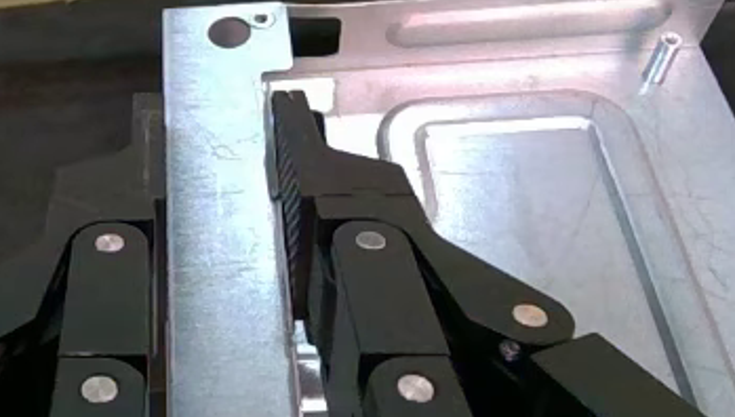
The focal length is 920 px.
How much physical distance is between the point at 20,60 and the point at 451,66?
0.115 m

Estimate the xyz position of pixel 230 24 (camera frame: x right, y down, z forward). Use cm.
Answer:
(-2.7, -3.6, 17.6)

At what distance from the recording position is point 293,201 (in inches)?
5.55

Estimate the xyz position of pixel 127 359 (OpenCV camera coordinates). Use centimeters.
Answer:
(-2.6, 1.6, 9.8)

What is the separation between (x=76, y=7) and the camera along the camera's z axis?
0.797ft

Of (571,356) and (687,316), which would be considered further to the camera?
(687,316)

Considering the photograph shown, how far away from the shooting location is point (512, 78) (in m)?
0.220

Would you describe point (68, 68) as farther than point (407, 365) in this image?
Yes

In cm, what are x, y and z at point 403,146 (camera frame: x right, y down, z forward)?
(0.7, -1.4, 21.3)

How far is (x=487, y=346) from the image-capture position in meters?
0.113

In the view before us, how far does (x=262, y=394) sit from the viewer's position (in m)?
0.132

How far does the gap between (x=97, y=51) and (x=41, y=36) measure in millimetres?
19

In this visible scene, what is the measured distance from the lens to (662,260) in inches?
7.98

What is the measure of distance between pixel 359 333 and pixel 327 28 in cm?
9.9

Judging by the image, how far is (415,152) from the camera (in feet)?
0.697

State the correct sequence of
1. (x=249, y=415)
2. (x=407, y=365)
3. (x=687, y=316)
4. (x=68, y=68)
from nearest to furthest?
(x=407, y=365), (x=249, y=415), (x=687, y=316), (x=68, y=68)

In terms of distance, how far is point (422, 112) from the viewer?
217 millimetres

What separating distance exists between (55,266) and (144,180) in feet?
0.084

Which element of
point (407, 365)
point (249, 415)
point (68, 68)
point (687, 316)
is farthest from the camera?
point (68, 68)

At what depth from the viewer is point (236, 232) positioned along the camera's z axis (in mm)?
147

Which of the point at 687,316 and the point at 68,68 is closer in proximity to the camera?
the point at 687,316

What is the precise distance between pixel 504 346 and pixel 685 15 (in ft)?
0.431

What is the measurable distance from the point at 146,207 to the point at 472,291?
4.6 centimetres
